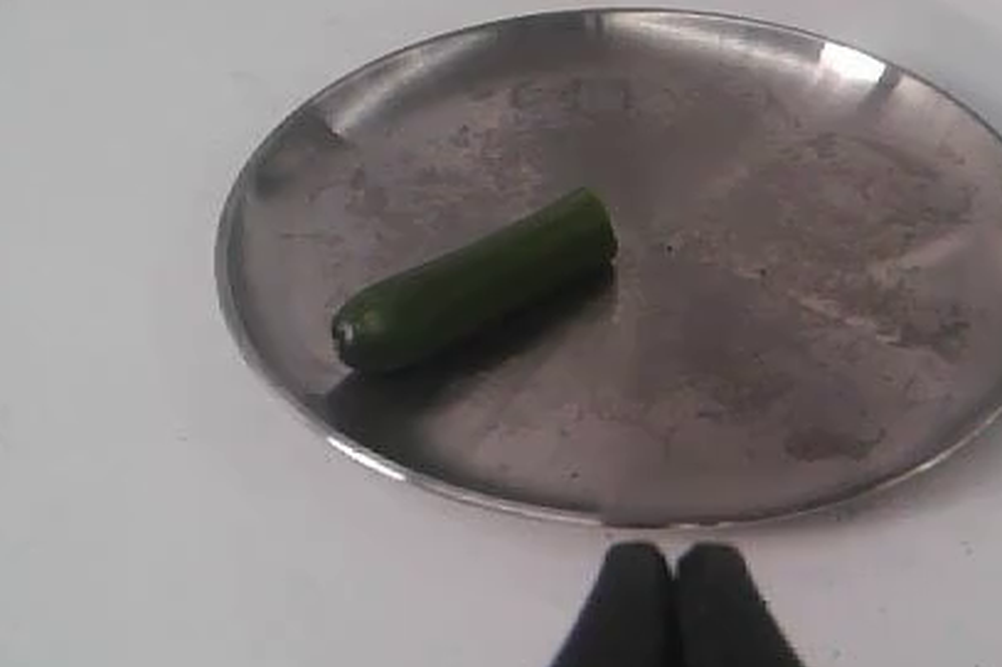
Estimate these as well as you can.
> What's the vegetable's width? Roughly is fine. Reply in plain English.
The vegetable is approximately 25 millimetres in width.
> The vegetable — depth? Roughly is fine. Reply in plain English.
The distance from the camera to the vegetable comes out to 344 millimetres.
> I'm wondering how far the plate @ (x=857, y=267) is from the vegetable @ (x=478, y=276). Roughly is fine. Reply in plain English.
The vegetable and the plate are 121 millimetres apart.
